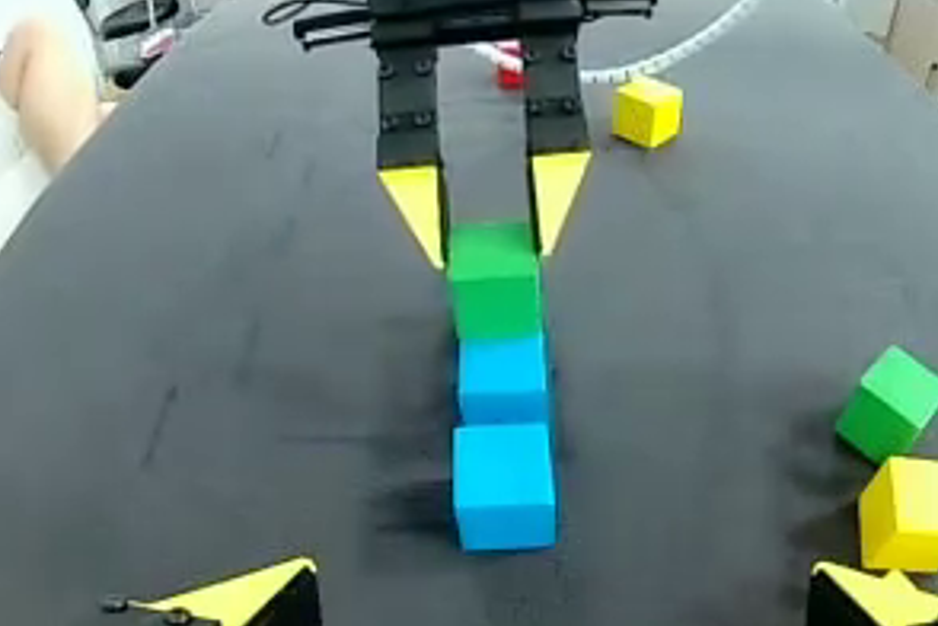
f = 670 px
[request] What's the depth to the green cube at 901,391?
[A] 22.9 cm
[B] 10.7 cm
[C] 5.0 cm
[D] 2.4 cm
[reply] [A] 22.9 cm
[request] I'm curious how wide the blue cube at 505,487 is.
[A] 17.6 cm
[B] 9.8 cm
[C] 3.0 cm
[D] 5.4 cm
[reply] [C] 3.0 cm
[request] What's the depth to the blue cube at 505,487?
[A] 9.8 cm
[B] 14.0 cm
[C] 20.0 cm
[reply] [C] 20.0 cm
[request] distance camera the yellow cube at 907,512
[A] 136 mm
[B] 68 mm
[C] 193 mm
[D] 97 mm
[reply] [C] 193 mm
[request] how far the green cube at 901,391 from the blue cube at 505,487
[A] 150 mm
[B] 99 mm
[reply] [A] 150 mm
